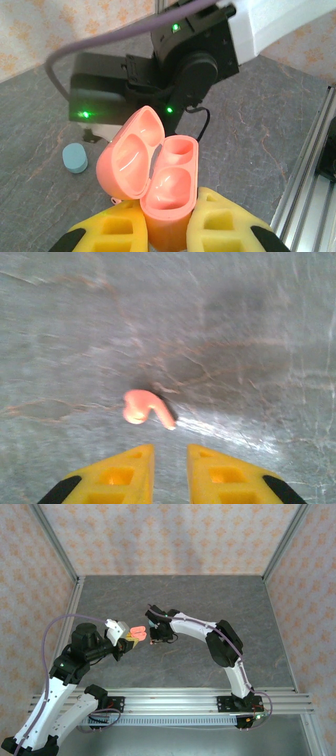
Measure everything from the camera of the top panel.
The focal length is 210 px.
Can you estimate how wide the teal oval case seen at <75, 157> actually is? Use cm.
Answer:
Close to 4.1 centimeters.
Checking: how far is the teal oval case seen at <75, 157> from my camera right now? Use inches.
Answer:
Its depth is about 15.2 inches.
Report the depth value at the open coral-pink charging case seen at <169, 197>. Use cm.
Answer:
8.1 centimeters.
